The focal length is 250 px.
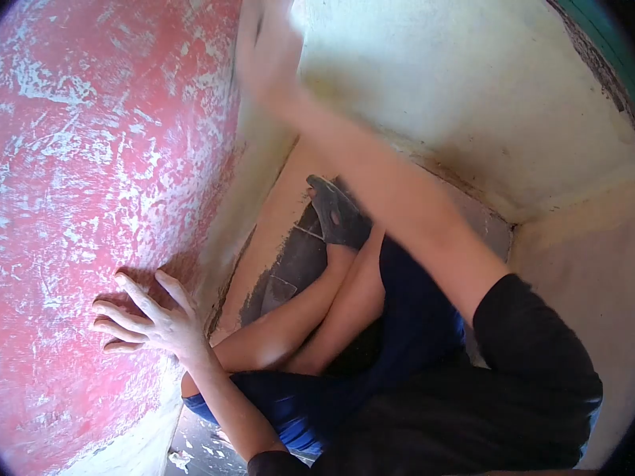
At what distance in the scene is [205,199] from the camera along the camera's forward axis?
0.325m

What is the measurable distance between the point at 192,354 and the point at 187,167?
0.256 m

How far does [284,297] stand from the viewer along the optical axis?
1.858 ft

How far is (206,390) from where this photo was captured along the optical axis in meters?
0.293

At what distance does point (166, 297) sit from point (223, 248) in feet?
0.551

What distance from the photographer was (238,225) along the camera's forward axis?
1.574 feet

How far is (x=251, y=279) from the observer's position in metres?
0.573

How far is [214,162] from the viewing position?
30.7 centimetres

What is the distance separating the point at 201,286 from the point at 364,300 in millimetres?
304

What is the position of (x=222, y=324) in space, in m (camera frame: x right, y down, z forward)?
(-0.234, 0.217, 0.549)

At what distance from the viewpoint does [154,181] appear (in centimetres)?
20.9

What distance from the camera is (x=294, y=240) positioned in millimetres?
590

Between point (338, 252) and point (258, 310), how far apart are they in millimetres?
243

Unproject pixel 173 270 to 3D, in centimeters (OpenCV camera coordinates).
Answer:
(-20.7, 4.7, 30.8)

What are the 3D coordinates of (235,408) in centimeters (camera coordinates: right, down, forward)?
(-12.4, 26.7, 29.8)

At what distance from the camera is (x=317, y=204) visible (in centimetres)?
50.6

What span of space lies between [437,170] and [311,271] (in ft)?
1.369

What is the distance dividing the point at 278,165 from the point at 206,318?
38.9cm
